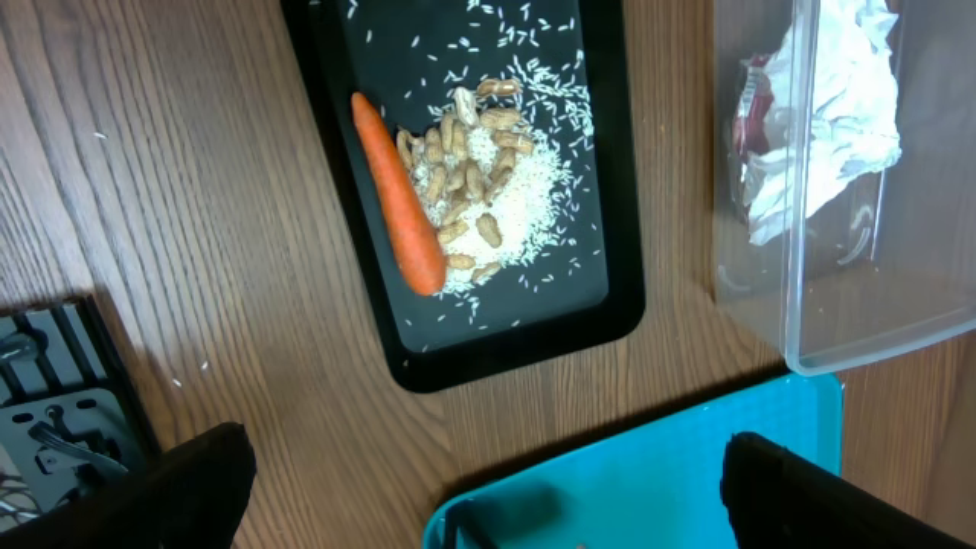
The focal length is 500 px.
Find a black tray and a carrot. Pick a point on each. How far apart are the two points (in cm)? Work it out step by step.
Black tray: at (584, 310), depth ~ 39.3 cm
Carrot: at (418, 253), depth ~ 32.4 cm
Difference across the image ~ 12.8 cm
Depth difference = 39.3 - 32.4 = 6.9 cm
Total distance = sqrt(difference across the image**2 + depth difference**2) = sqrt(12.8**2 + 6.9**2) = 14.5 cm
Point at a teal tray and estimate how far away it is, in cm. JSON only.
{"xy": [621, 494], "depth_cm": 46.6}
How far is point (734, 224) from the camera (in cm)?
37.5
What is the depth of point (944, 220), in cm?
38.7
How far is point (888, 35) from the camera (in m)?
0.368
